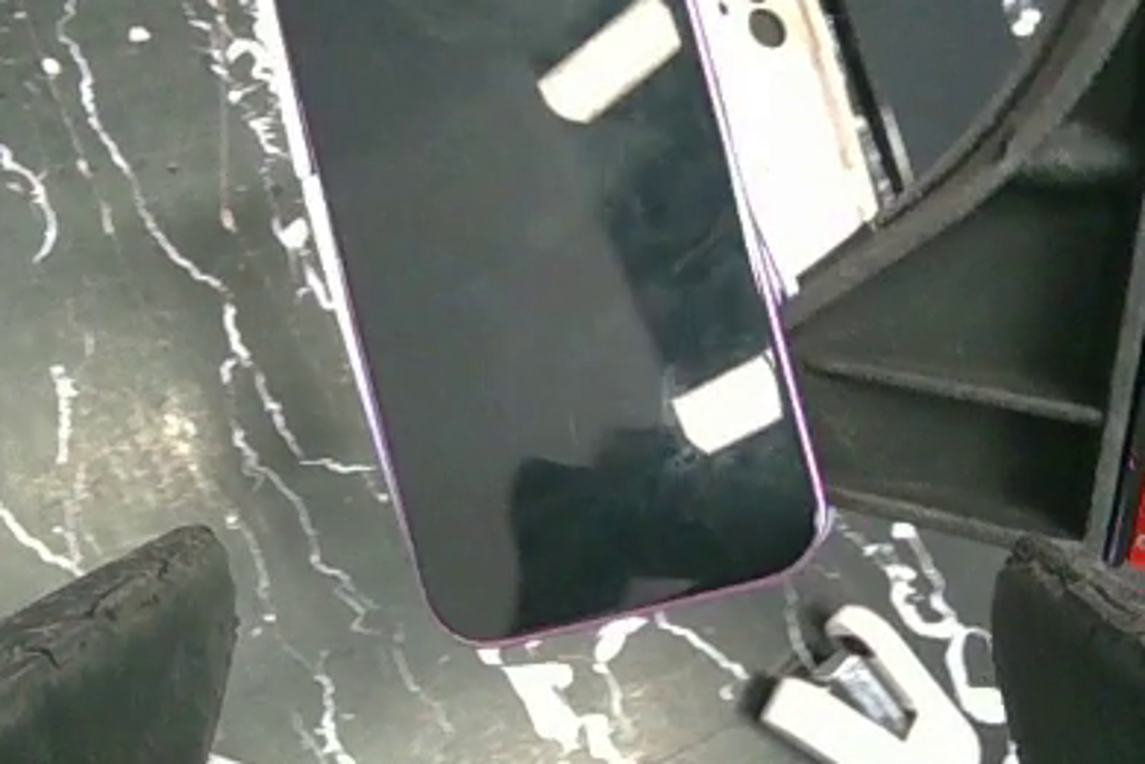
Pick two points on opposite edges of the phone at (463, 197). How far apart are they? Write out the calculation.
Real span ≈ 7.1 cm
Edge pixels: (315, 233), (726, 135)
Apparent span = √((726 − 315)² + (233 − 135)²) = 423 px
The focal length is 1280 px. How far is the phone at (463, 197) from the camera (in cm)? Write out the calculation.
Distance = focal length × real span ÷ apparent span = 1280 × 7.1 ÷ 423 = 21.5 cm
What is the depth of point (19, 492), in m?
0.346
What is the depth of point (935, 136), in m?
0.471
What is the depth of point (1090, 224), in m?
0.197
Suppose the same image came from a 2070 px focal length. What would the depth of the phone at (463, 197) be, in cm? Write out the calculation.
Distance = focal length × real span ÷ apparent span = 2070 × 7.1 ÷ 423 = 34.7 cm
